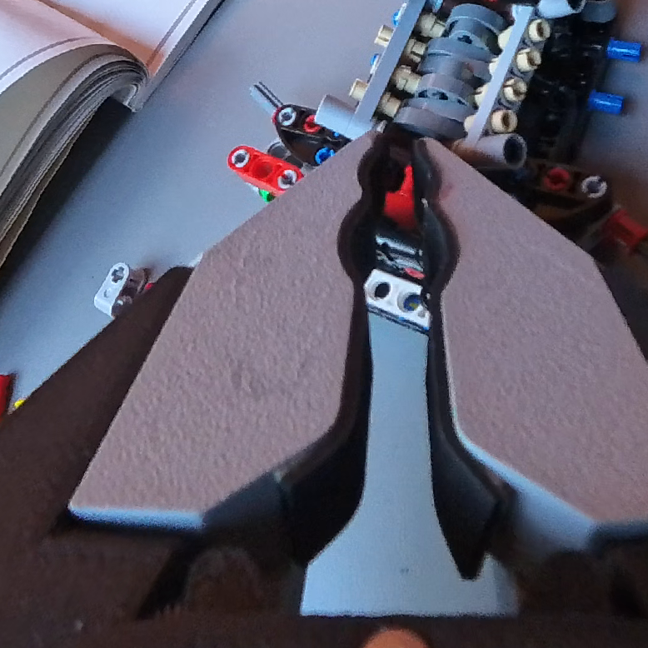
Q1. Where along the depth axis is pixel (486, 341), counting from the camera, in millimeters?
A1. 83

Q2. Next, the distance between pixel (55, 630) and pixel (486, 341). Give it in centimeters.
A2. 5.2

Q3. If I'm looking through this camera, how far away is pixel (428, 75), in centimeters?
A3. 14.5

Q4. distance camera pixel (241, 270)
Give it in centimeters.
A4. 9.7

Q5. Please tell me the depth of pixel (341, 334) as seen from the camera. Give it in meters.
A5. 0.086

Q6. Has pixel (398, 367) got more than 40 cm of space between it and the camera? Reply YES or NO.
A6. NO.

